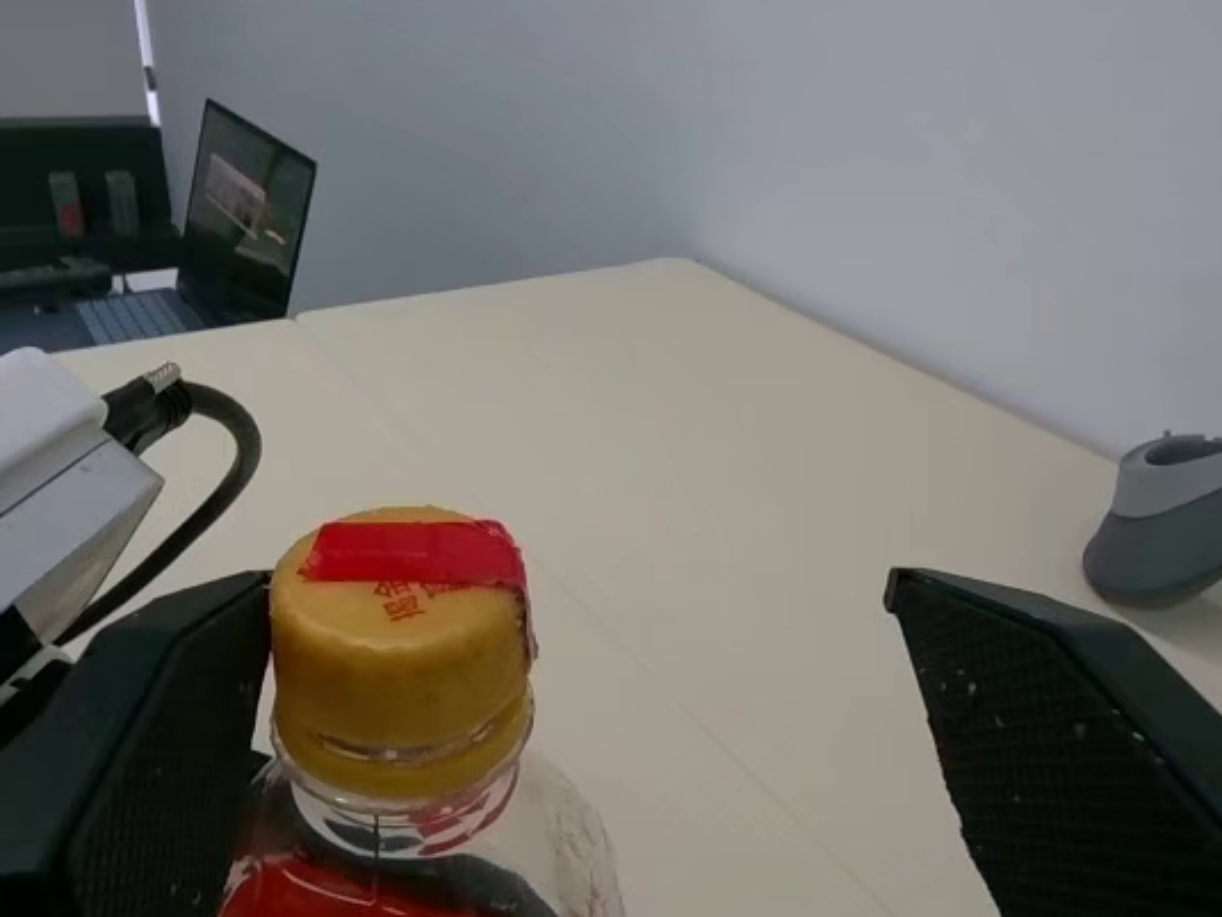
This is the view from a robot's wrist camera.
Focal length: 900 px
### Cropping away the lower part of the picture bit by bit, which of the yellow cap at pixel (404,701) or the laptop is the last to remain?
the laptop

### Hit the laptop sideways toward the nearest side edge of the frame. Which way is that, left or right?
left

### To centre the laptop in view, should the wrist camera pan left or right?
left

### For a loop over y counting up from 0 in top-left-origin pixel coordinates, which is reached first, the laptop or the yellow cap at pixel (404,701)?
the laptop

### A vertical line starts at the photo's centre and slides sideways. To cross the yellow cap at pixel (404,701) before reaching a side edge, which way should it slide, right or left?
left

